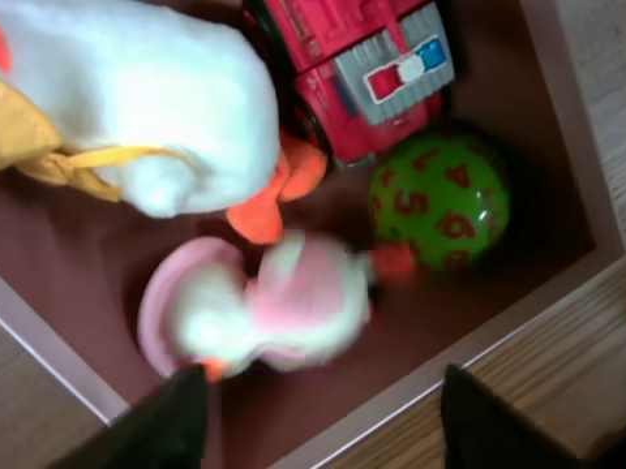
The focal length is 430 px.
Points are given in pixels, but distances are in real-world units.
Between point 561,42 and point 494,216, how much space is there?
0.068 metres

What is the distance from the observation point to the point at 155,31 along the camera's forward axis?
0.395ft

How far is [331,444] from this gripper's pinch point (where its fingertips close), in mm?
82

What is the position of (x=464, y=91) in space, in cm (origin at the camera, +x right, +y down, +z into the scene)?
(7.1, -6.6, 19.4)

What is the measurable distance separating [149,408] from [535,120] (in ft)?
0.543

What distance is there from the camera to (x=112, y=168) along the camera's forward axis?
12.5 cm

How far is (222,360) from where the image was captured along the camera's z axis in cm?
17.0

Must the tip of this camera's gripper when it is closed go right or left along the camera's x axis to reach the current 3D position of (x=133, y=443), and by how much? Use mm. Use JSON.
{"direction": "left", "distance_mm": 28}

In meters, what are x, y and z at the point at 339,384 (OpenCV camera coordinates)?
(0.012, 0.067, 0.187)

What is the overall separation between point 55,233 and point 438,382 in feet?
0.531

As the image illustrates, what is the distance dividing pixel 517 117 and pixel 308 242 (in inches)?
4.02

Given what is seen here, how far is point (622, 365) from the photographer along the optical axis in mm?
309

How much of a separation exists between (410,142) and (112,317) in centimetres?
14.4

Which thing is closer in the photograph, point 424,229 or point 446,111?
point 424,229

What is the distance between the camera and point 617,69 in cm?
23.9

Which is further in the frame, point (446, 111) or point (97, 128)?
point (446, 111)

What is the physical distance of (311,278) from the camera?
178 millimetres

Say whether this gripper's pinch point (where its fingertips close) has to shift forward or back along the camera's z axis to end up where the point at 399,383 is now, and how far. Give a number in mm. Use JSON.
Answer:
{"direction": "forward", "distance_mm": 73}

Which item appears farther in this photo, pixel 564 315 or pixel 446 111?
pixel 564 315

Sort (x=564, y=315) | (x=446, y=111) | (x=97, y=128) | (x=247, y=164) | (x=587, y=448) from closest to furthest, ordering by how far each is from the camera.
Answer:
(x=97, y=128), (x=247, y=164), (x=446, y=111), (x=564, y=315), (x=587, y=448)

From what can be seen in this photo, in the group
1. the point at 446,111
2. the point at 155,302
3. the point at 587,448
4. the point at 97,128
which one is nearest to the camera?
the point at 97,128

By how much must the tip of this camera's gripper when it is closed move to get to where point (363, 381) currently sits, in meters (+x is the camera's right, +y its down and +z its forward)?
(0.019, 0.029, 0.086)

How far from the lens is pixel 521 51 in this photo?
0.495ft

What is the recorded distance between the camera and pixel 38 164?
0.398 feet

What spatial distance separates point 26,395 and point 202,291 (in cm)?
12.9

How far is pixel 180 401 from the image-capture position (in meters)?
0.079

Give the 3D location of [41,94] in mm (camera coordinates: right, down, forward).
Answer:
(-72, -37, 114)
